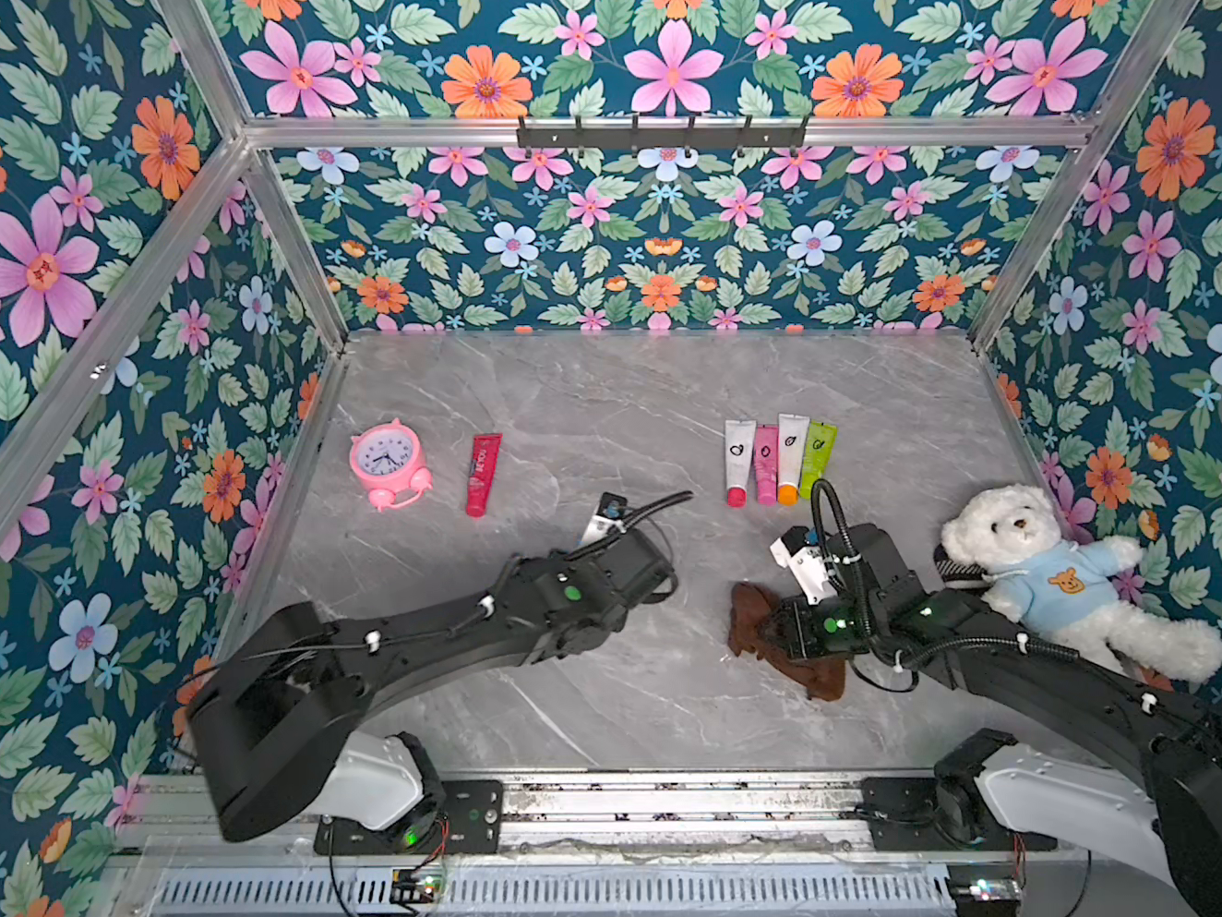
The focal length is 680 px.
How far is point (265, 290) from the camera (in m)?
1.051
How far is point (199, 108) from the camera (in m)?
0.885
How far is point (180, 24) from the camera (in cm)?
82.1
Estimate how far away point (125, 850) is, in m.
0.737
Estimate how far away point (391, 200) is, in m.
1.047
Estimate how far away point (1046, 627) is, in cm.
82.6
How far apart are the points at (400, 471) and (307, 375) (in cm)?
32.5
